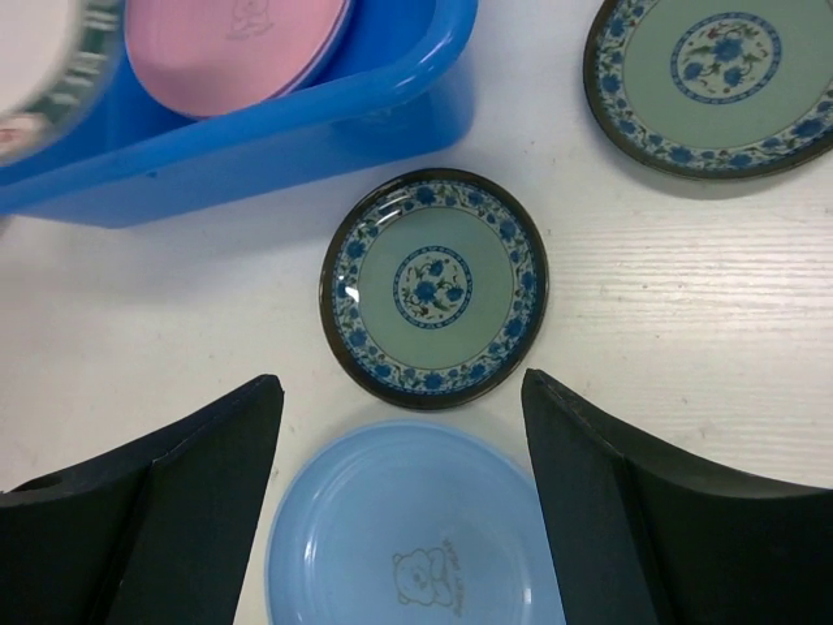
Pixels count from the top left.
Question: In a straight line, how far is the pink plate at <210, 57> from the fingertips, in inches? Format: JSON
Answer: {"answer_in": 14.6}

Question: In a straight line, how far is the small teal patterned plate at <704, 87> from the fingertips, in inches? Format: JSON
Answer: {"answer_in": 10.2}

